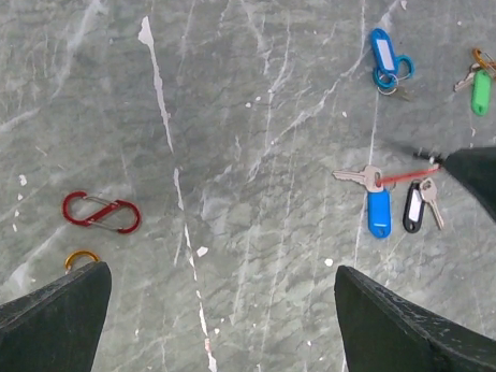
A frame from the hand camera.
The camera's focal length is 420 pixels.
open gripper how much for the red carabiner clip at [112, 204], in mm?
I'd estimate 18 mm.
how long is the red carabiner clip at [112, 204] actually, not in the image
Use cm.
It measures roughly 5.2 cm.
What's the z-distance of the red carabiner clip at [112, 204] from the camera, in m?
It's about 0.286 m away.
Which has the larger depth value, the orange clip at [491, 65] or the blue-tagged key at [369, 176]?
My answer is the orange clip.
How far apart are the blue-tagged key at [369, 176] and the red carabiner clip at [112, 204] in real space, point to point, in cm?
Just about 22.4 cm.
